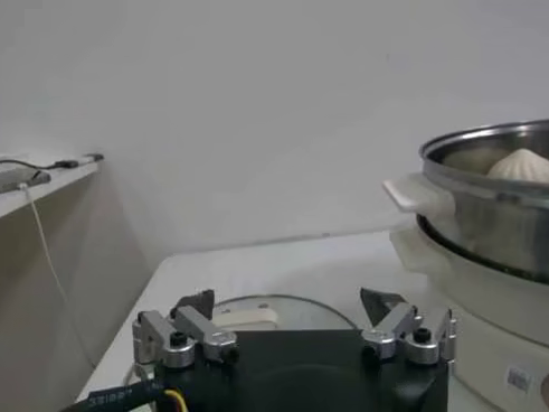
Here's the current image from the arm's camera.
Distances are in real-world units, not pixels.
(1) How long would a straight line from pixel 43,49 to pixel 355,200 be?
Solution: 63.9cm
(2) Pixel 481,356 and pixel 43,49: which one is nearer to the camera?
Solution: Pixel 481,356
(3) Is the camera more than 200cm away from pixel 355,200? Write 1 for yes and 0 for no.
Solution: 0
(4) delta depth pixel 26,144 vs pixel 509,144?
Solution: 24.4cm
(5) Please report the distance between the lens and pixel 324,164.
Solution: 70.6cm
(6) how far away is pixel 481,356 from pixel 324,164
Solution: 44.3cm
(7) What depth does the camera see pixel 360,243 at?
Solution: 69.8cm
